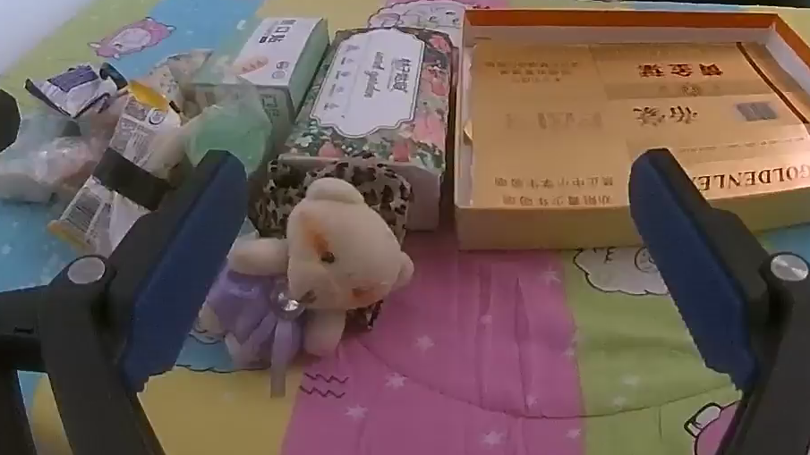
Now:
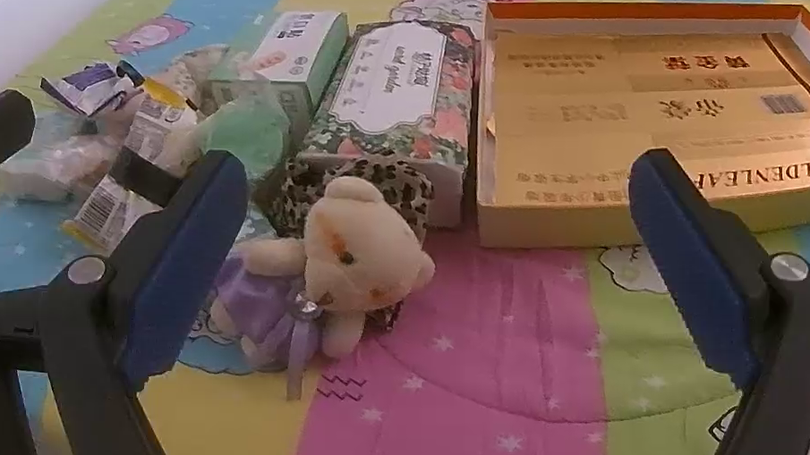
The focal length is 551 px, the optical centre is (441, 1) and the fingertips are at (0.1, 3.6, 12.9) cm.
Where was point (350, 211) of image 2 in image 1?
[332, 212]
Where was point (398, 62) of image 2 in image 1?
[378, 67]
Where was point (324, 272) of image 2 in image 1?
[306, 271]
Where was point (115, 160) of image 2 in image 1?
[100, 161]
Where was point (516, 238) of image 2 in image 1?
[495, 240]
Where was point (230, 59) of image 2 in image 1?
[213, 63]
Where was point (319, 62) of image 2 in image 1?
[300, 66]
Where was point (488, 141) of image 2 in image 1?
[465, 146]
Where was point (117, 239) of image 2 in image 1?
[108, 239]
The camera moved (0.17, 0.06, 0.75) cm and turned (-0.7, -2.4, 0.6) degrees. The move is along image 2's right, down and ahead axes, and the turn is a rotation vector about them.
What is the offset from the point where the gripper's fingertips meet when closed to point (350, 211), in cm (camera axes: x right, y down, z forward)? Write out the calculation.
In image 1: (332, 212)
Lens distortion: small
Without the rotation = (332, 212) rotated by (0.7, 2.4, -0.6) degrees = (358, 204)
Parallax in x = 358 - 350 = 8 px, too small to triangulate
Depth ~ 21.0 cm
Right of the camera ~ -3.7 cm
Down from the camera ~ 8.6 cm
Offset = (right, down, depth) - fingertips = (-3.7, 8.6, 21.0) - (0.1, 3.6, 12.9) = (-3.8, 5.0, 8.1) cm
Between the fingers? no
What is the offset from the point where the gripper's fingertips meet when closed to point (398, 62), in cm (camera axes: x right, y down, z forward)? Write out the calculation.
In image 1: (378, 67)
Lens distortion: small
Without the rotation = (378, 67) rotated by (0.7, 2.4, -0.6) degrees = (402, 60)
Parallax in x = 402 - 398 = 4 px, too small to triangulate
Depth ~ 32.7 cm
Right of the camera = (x - centre x) * depth / focal length = (398 - 441) * 32.7 / 551 = -2.6 cm
Down from the camera = (y - centre y) * depth / focal length = (62 - 1) * 32.7 / 551 = 3.6 cm
Offset = (right, down, depth) - fingertips = (-2.6, 3.6, 32.7) - (0.1, 3.6, 12.9) = (-2.7, 0.0, 19.8) cm
Between the fingers? no
